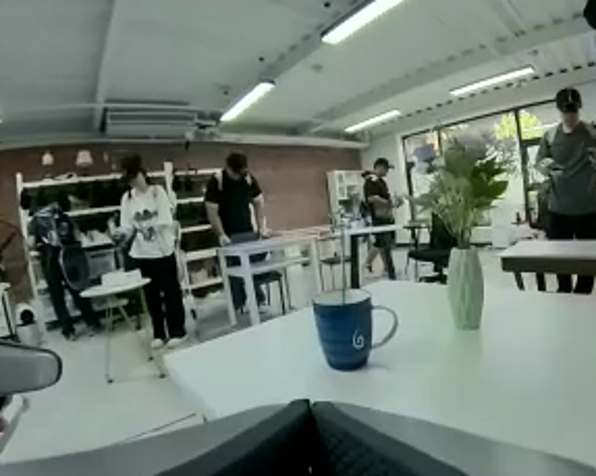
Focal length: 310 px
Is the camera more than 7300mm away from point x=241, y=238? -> No
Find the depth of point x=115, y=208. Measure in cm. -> 430.4cm
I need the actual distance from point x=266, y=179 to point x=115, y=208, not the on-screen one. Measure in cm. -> 266.9cm
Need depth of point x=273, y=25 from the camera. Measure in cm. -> 314.9cm
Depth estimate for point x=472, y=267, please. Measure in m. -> 0.475m
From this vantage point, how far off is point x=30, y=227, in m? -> 3.620m
